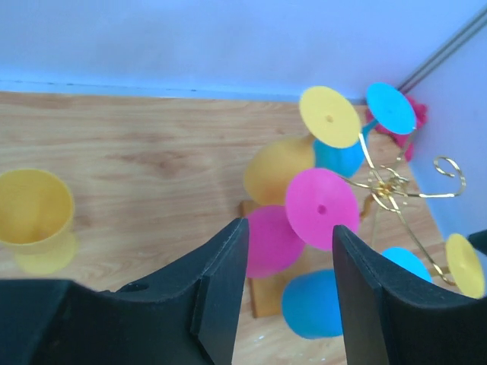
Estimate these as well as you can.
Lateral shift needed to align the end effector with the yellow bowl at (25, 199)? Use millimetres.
304 mm to the left.
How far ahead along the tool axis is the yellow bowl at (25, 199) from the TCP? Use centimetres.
13.8 cm.
